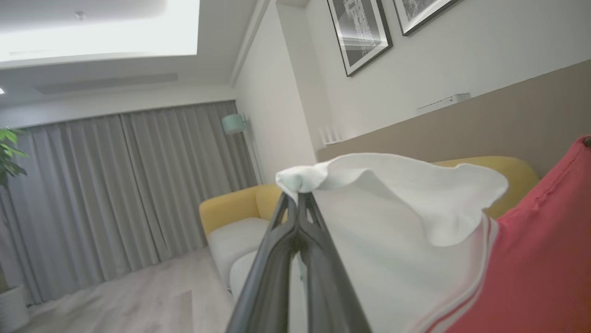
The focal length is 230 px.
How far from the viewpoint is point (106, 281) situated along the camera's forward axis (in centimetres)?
261.4

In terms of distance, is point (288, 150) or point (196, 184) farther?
point (196, 184)

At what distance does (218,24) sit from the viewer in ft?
7.140

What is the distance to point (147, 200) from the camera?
2.915m

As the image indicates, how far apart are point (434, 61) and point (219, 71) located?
2.733m

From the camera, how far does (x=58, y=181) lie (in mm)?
2538

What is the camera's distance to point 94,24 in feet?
6.220

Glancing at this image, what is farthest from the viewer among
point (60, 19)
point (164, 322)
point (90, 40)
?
point (90, 40)

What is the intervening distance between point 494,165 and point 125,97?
3.676 m

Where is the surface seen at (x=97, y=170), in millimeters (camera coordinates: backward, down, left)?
(-2712, -71, 2451)

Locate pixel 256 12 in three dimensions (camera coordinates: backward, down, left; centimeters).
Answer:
(-206.2, -152.2, 36.7)

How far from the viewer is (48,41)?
187.1cm

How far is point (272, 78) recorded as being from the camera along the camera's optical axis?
2171 mm

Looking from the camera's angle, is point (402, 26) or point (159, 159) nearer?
point (402, 26)

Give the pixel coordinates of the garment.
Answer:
[406,221]

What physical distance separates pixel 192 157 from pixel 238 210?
1225 millimetres

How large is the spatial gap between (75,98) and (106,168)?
0.915 metres

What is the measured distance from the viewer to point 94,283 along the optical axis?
259.4 centimetres
